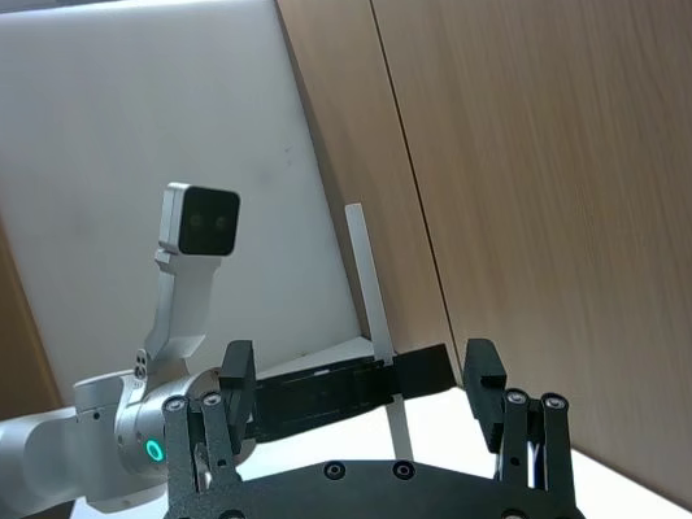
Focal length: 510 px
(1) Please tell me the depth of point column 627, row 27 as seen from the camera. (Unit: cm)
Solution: Roughly 32.3 cm from the viewpoint.
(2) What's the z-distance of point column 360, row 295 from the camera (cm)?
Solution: Approximately 97.1 cm.
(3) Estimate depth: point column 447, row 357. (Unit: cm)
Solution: It's roughly 20.7 cm from the lens.
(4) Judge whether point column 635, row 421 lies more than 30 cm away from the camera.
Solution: yes
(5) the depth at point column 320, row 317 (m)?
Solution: Looks like 0.999 m.
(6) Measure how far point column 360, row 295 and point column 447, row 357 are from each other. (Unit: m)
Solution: About 0.765 m apart.
